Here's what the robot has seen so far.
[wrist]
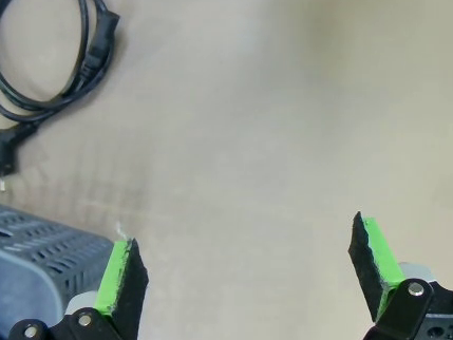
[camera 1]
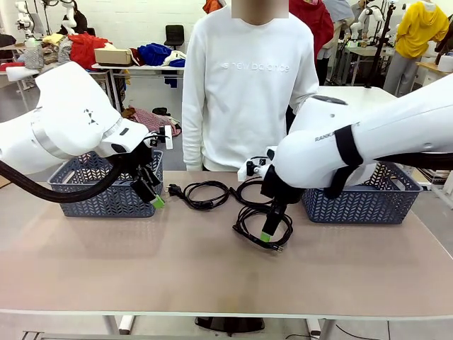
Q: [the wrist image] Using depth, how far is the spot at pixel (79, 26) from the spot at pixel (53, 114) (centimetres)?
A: Somewhere around 8.5 centimetres.
